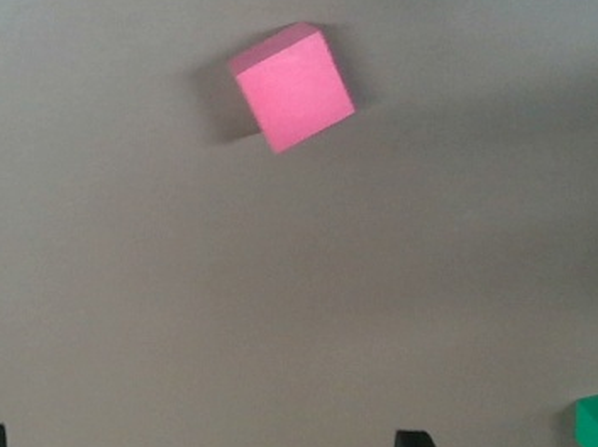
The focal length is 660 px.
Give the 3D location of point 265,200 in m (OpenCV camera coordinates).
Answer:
(-0.027, -0.018, 0.512)

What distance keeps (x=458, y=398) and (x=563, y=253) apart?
6.43 inches

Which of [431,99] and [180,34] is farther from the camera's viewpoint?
[431,99]

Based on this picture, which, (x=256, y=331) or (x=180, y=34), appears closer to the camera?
(x=180, y=34)

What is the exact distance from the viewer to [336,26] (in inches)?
18.53

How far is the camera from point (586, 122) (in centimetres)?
53.7

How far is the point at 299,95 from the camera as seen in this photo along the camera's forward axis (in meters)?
0.424

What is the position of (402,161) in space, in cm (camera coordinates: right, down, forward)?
(7.9, -4.8, 52.1)

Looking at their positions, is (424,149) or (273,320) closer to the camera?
(424,149)

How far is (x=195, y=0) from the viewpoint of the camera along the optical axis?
44.6 cm

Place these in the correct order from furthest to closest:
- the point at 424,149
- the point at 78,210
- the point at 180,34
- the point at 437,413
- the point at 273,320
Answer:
the point at 437,413
the point at 273,320
the point at 424,149
the point at 78,210
the point at 180,34

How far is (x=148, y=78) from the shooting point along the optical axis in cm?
46.0

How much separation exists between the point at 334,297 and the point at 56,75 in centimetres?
28.1

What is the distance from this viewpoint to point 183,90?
46.8 centimetres

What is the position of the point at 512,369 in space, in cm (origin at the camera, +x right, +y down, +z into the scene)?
(19.4, 13.4, 62.1)

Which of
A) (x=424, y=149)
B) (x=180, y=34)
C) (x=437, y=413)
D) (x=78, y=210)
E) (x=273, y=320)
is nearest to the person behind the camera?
(x=180, y=34)

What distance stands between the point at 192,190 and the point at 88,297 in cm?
12.3

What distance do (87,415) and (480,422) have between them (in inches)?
14.35

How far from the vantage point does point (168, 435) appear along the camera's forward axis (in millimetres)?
581

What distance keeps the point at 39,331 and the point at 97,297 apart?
0.057 m

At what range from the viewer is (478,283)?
22.73 inches

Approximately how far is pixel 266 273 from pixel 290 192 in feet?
0.236

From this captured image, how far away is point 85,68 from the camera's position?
17.67 inches
